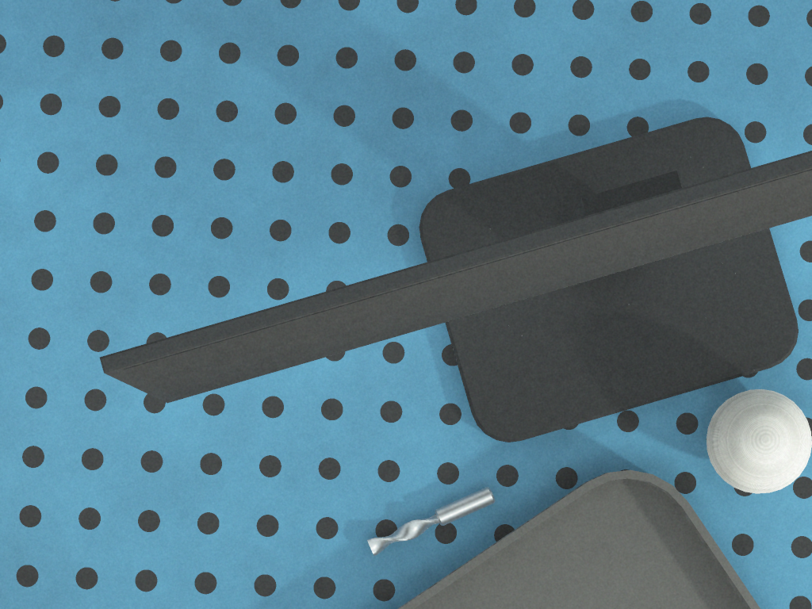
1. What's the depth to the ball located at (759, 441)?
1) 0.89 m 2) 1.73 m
2)
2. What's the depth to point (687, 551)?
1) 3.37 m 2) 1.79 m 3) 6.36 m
2)
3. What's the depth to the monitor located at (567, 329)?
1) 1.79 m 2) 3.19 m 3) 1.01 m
1)
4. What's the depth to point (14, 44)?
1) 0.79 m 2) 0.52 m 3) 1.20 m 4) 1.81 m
4)
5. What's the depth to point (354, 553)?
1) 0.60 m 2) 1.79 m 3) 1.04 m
2)
